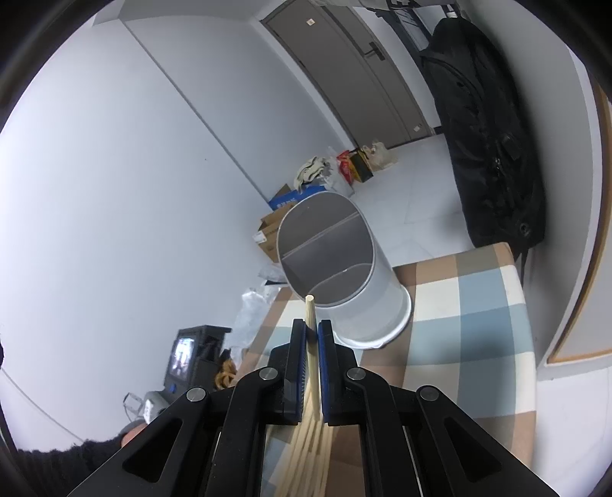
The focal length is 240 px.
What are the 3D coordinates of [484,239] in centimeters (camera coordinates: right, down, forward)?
(32.0, -4.9, 35.3)

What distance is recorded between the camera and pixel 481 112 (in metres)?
0.19

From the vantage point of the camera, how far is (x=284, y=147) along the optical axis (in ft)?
5.38

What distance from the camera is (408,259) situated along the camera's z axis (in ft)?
3.15

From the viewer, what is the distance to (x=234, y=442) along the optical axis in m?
0.05

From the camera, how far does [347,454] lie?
7.55 inches

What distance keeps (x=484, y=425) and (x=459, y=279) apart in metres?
0.19

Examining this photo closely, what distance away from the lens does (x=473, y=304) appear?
0.24 meters

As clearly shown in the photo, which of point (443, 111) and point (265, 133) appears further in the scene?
point (265, 133)

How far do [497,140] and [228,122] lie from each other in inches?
59.96

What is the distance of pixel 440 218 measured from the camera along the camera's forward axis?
3.354 ft

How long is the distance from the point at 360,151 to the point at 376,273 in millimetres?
1840

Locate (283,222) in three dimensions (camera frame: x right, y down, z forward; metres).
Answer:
(-0.037, -0.055, 0.293)

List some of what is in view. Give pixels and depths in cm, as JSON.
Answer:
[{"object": "container", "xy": [337, 260], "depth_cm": 27.9}, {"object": "black bag", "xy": [493, 145], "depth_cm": 21.6}]

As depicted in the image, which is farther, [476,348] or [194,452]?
[476,348]

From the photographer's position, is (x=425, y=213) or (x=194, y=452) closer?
(x=194, y=452)

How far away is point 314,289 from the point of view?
25.6 cm

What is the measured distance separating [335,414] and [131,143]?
1347mm
